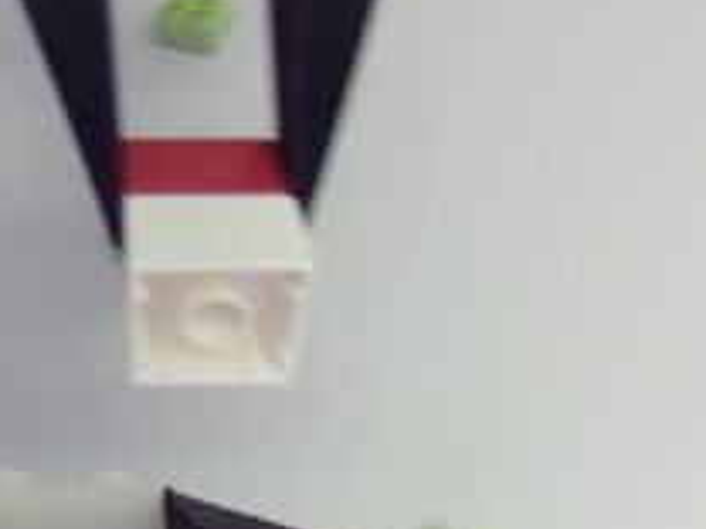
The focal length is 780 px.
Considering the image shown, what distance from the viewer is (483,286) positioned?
0.322 meters

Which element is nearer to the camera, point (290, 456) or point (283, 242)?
point (283, 242)

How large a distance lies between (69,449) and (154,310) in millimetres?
172

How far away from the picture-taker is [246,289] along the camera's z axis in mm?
127

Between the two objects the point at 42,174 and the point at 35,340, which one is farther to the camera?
the point at 42,174

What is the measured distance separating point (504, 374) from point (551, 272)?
5.5cm

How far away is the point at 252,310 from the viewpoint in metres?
0.131

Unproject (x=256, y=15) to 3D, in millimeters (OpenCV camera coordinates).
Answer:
(-47, -137, 412)

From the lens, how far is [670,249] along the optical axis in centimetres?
34.1

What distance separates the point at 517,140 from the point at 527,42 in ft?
0.252

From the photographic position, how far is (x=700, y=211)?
0.355 m

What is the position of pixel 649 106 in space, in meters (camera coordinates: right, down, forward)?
(0.166, -0.082, 0.391)

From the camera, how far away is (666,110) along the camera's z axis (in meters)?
0.391

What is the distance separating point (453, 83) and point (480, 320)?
13.5cm

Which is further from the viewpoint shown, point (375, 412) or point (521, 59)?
point (521, 59)

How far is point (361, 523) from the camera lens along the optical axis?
265mm

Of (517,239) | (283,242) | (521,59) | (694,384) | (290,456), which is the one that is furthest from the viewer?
(521,59)

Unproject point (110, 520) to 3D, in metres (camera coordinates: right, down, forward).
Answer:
(-0.033, 0.036, 0.100)

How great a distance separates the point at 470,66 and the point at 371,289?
0.148m

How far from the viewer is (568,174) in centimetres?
36.1

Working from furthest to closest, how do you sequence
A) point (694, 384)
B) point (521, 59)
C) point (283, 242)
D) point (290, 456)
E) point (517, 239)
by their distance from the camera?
point (521, 59) → point (517, 239) → point (694, 384) → point (290, 456) → point (283, 242)

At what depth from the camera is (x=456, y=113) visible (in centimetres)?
37.7

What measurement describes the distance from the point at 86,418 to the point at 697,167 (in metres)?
0.317
